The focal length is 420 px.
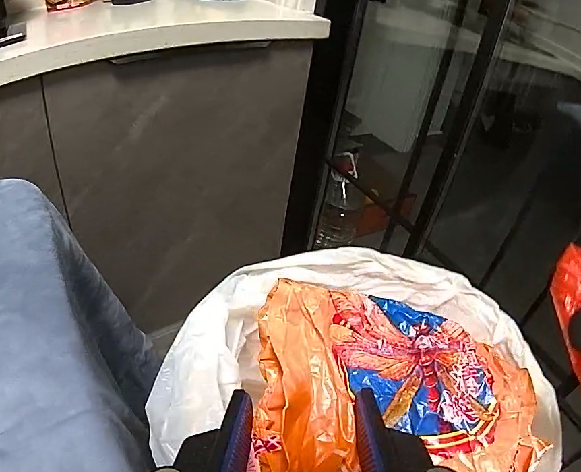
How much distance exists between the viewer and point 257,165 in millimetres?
888

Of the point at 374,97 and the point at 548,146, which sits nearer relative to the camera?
the point at 548,146

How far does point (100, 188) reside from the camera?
699 millimetres

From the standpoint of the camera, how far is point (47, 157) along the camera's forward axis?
600 millimetres

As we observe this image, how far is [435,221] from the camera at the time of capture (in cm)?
73.5

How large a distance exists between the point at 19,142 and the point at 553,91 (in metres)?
0.80

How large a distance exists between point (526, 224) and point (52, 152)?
2.527 feet

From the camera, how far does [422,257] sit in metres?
0.79

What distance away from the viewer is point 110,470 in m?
0.17

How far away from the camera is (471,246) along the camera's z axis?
68.5 cm

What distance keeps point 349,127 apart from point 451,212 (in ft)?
1.13

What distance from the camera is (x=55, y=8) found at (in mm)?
736

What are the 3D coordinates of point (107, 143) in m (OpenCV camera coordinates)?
(-0.313, -0.166, 0.656)

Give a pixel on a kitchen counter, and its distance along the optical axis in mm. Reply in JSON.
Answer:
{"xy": [165, 28], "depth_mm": 581}

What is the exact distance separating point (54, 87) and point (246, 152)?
41.6 centimetres

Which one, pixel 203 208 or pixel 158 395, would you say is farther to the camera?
pixel 203 208

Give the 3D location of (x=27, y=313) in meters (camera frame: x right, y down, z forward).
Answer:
(-0.174, 0.045, 0.231)

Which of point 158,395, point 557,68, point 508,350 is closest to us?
point 158,395

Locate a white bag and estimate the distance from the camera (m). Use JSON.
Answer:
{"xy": [191, 352], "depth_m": 0.223}
